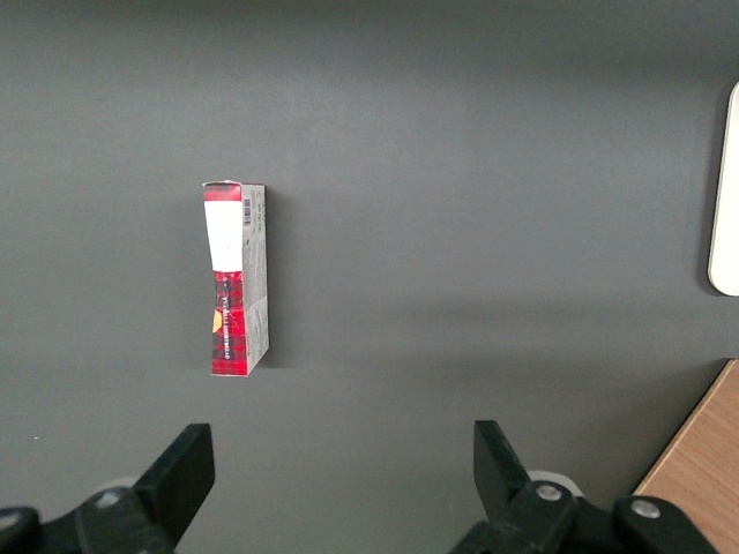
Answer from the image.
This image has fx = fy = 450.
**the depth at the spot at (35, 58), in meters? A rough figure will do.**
0.50 m

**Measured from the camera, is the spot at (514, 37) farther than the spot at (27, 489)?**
No

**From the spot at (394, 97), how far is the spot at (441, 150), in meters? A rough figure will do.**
0.08 m

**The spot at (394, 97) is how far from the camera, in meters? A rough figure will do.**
0.51 m

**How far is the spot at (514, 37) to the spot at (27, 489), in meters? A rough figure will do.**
0.85 m

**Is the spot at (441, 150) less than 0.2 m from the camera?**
No

